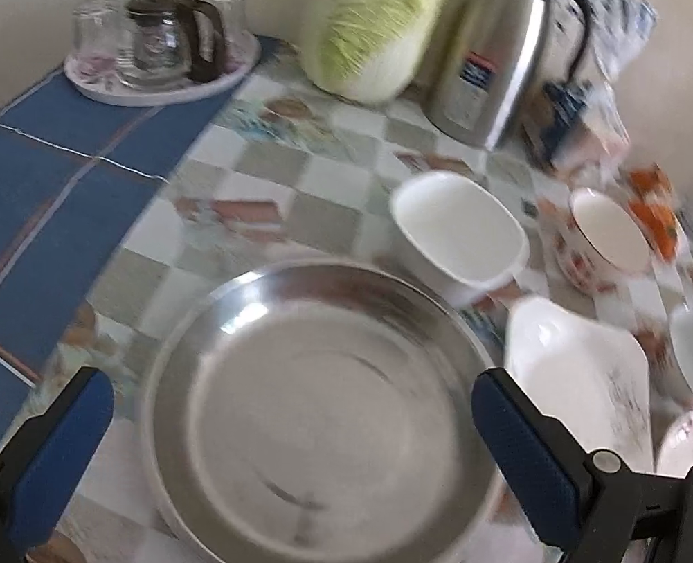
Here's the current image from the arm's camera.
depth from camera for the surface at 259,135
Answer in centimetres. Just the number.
42.6
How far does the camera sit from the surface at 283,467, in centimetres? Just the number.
24.7
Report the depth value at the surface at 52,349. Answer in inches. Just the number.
9.7
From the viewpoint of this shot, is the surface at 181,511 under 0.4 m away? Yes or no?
Yes.
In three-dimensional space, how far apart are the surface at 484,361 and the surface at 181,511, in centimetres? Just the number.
21.8
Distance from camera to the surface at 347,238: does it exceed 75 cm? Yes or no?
No.
